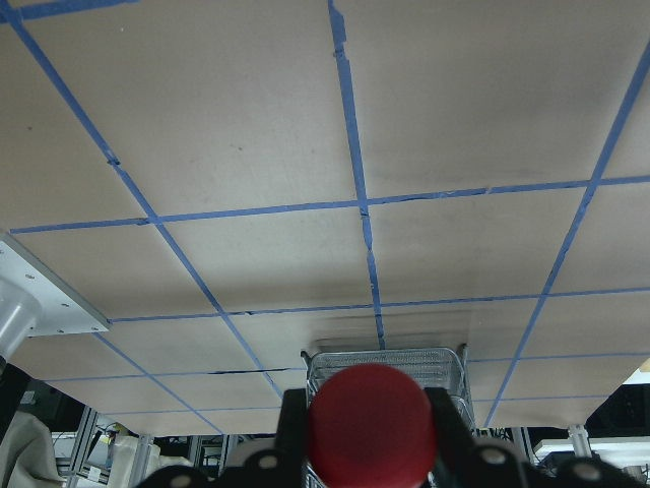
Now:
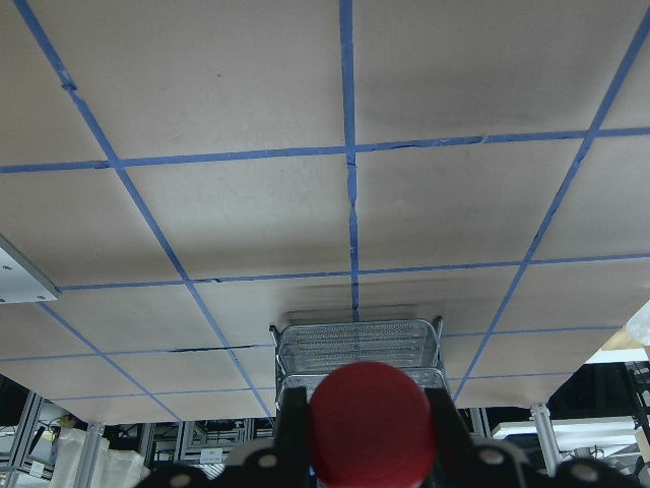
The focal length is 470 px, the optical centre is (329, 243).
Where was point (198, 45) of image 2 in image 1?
[220, 126]
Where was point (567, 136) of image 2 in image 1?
[570, 186]
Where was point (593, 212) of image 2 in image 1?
[607, 250]
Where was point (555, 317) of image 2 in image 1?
[581, 344]
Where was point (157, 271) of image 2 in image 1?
[196, 306]
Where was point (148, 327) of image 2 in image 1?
[190, 353]
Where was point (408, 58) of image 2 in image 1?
[408, 128]
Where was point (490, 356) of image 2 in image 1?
[519, 379]
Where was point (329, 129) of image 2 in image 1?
[341, 187]
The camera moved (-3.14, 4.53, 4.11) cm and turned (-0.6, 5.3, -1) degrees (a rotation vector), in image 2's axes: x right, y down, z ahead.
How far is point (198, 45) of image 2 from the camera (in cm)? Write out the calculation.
Match in image 1: (220, 126)
Lens distortion: small
Corrected for the turn = (220, 126) rotated by (0.6, -5.3, 1) degrees = (175, 115)
Shift in y = 115 - 45 = 70 px
Pixels from centre = 115 - 243 = -128 px
Depth = (focal length * move down - pixels from centre * move ahead) / shift = (470 * 4.53 - (-128) * 4.11) / 70 = (2129.1 - (-526.08)) / 70 = 2655.18 / 70 = 37.9 cm
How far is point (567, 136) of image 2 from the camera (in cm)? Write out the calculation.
Match in image 1: (570, 186)
Lens distortion: small
Corrected for the turn = (570, 186) rotated by (0.6, -5.3, 1) degrees = (519, 187)
Shift in y = 187 - 136 = 51 px
Pixels from centre = 187 - 243 = -56 px
Depth = (focal length * move down - pixels from centre * move ahead) / shift = (470 * 4.53 - (-56) * 4.11) / 51 = (2129.1 - (-230.16)) / 51 = 2359.26 / 51 = 46.3 cm
